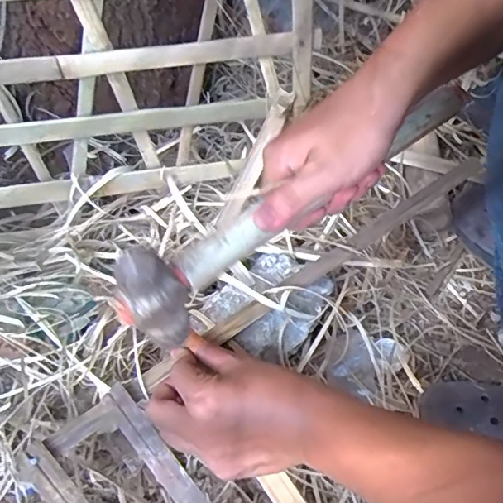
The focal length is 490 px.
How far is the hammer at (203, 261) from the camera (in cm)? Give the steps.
Edges: (152, 340), (458, 84)
Physical size across the line of sight ≈ 26.2 cm
Apparent size = √((458 - 152)² + (340 - 84)²) = 399 px
Distance from the camera = focal length × physical size / apparent size = 490 × 26.2 / 399 = 32.2 cm
